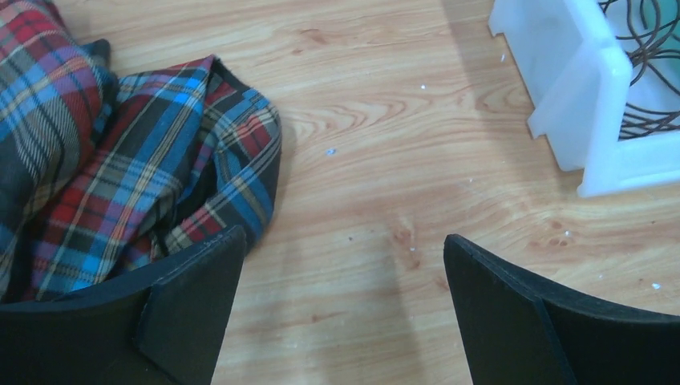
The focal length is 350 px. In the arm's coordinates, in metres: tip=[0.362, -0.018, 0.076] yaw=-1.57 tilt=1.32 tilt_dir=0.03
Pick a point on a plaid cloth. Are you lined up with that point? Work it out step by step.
Plaid cloth: at (140, 154)
Going straight down, the gripper lands at: (356, 272)
Offset right in the image ≈ -0.110 m
Offset up in the image ≈ 0.048 m
Image right, in the arm's axes = (cos(yaw), sin(yaw)) = (cos(-1.57), sin(-1.57)) = (0.001, -1.000)
Image up, in the arm's axes = (-sin(yaw), cos(yaw)) = (1.000, 0.001)
Move = offset right * image right + offset up * image up = -0.110 * (0.001, -1.000) + 0.048 * (1.000, 0.001) = (0.048, 0.110) m
Goal = tip + move = (0.362, -0.018) + (0.048, 0.110) = (0.410, 0.092) m
Distance to move = sqrt(0.048^2 + 0.110^2) = 0.120 m
Lined up (within 0.02 m)? 0.120 >= 0.02, so no
